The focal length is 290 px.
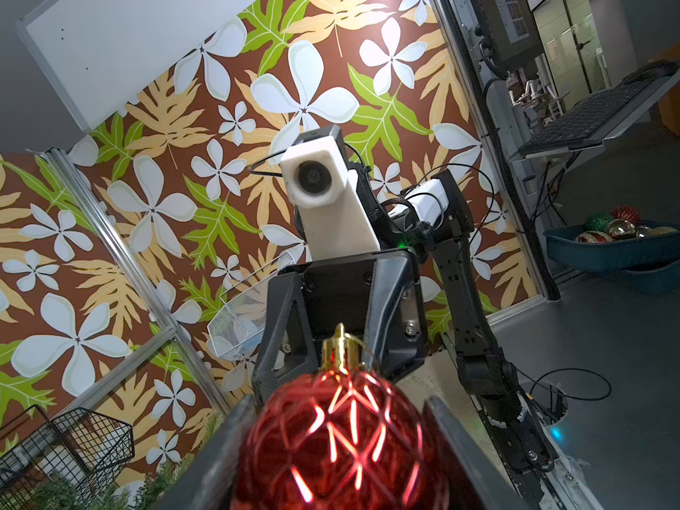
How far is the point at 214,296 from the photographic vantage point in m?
0.865

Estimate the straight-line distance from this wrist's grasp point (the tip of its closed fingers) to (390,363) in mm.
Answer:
63

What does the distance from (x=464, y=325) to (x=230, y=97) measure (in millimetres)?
715

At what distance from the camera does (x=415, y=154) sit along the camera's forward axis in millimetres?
704

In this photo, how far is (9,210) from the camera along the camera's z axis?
0.639m

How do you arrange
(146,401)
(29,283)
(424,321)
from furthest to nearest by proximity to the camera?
(146,401), (29,283), (424,321)

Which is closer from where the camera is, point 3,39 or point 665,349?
point 665,349

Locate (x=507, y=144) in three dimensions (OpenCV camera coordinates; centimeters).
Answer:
(38.8, -23.8, 65.7)

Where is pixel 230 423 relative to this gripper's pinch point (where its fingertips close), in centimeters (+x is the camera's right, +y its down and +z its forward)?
(-2.8, -0.9, -2.2)

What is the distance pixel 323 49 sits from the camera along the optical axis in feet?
2.166

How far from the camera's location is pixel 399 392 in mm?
81

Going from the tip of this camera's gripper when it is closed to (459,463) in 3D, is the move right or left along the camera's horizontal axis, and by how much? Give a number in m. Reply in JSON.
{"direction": "right", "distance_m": 0.027}

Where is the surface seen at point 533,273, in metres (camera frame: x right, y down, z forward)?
(0.506, 0.046, 0.747)

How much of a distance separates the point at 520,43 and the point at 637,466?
2.270ft

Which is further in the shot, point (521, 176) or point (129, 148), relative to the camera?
point (129, 148)

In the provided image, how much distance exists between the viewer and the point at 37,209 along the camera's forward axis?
2.263ft

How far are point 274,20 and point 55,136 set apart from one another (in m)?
0.680

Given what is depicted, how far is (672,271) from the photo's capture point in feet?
1.833

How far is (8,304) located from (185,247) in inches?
13.95

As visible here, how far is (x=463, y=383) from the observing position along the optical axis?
504 mm

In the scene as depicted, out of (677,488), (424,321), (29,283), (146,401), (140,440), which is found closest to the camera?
(424,321)

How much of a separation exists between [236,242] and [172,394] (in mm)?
449

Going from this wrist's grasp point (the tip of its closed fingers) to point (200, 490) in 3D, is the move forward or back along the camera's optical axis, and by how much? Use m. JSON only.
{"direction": "back", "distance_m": 0.039}

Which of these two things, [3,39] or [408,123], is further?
[3,39]

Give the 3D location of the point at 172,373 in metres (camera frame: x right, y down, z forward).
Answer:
(-0.496, 0.328, 0.849)

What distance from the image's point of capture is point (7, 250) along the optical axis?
1.982ft

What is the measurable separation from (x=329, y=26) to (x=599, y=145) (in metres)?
0.586
